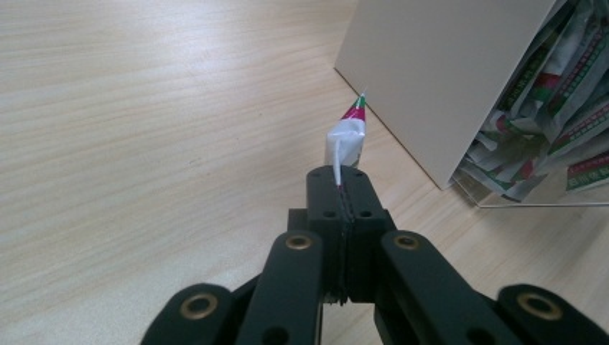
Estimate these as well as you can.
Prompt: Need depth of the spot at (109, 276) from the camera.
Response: The range from the camera to the spot at (109, 276) is 12.7 cm.

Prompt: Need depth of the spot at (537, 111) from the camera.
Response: The range from the camera to the spot at (537, 111) is 15.8 cm.

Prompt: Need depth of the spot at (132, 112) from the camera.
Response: The range from the camera to the spot at (132, 112) is 17.3 cm.

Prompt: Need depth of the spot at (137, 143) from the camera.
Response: The range from the camera to the spot at (137, 143) is 16.3 cm.

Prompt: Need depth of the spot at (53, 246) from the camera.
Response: The range from the camera to the spot at (53, 246) is 12.7 cm.

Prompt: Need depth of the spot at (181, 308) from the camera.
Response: The range from the camera to the spot at (181, 308) is 5.6 cm.

